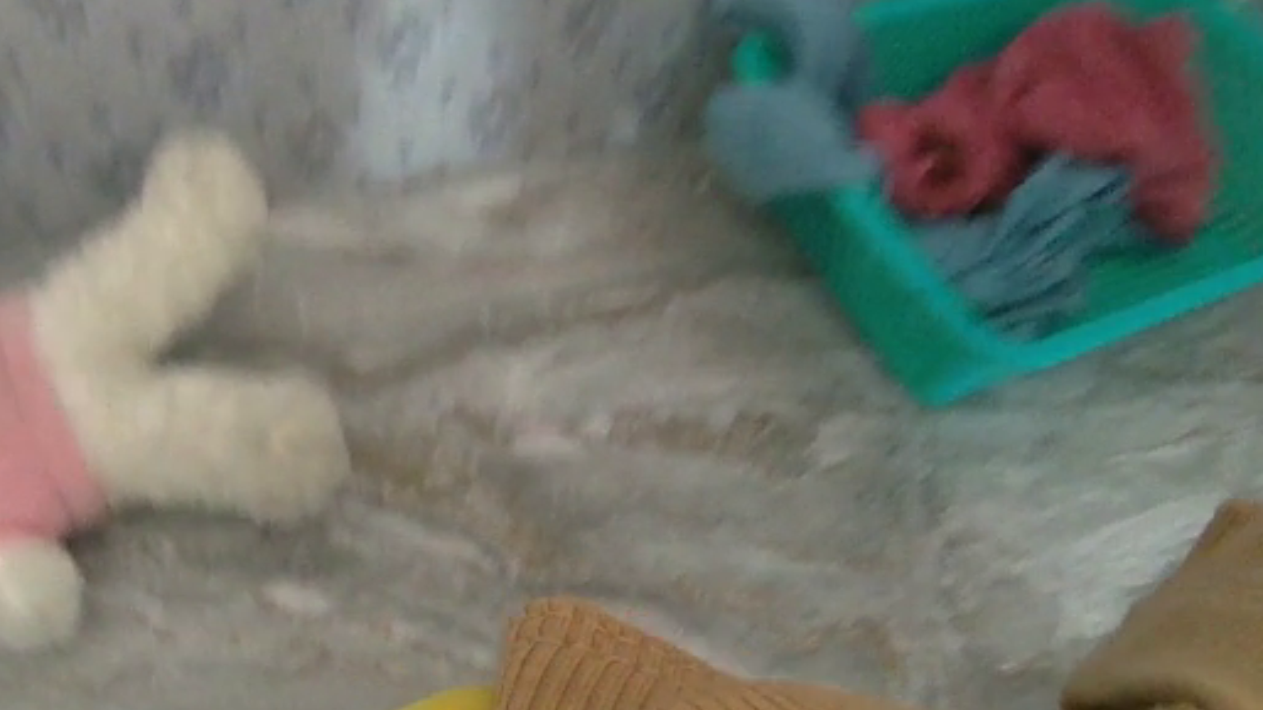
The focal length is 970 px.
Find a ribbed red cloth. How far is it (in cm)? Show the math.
Location: (1094, 84)
Endpoints: (916, 101), (1205, 129)
Apparent size = sqrt((1205 - 916)^2 + (129 - 101)^2) = 290 px
True size: about 18.9 cm
Distance = focal length * true size / apparent size = 970 * 18.9 / 290 = 63.2 cm
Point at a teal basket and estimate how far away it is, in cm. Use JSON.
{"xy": [937, 25], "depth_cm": 61.9}
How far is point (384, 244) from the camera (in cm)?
60.5
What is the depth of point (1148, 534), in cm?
53.1
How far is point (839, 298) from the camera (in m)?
0.58
